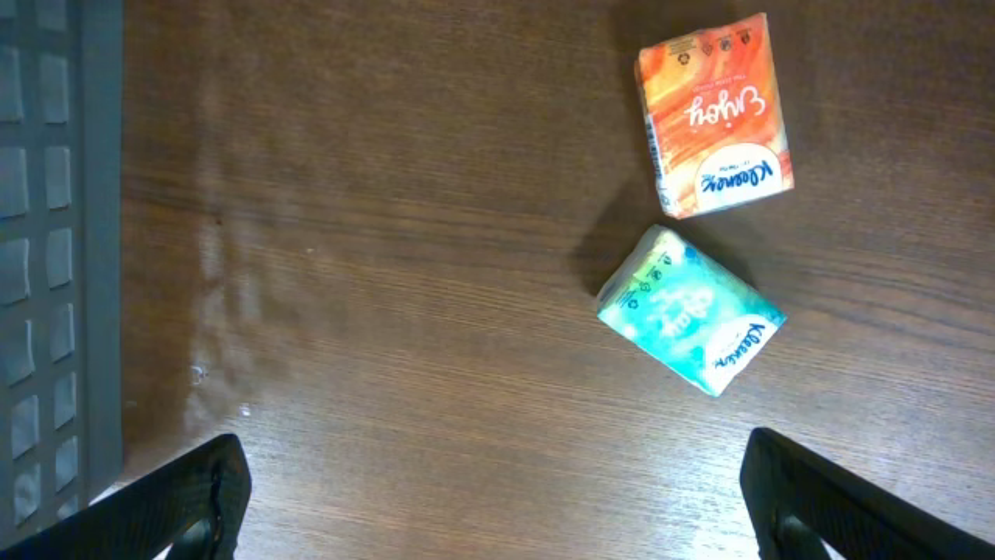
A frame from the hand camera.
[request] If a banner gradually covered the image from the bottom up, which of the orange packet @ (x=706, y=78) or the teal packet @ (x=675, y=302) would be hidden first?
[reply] the teal packet
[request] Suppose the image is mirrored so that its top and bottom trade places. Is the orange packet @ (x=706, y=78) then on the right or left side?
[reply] right
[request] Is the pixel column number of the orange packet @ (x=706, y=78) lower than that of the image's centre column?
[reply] no
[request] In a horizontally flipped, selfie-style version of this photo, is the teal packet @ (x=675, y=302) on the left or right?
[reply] left
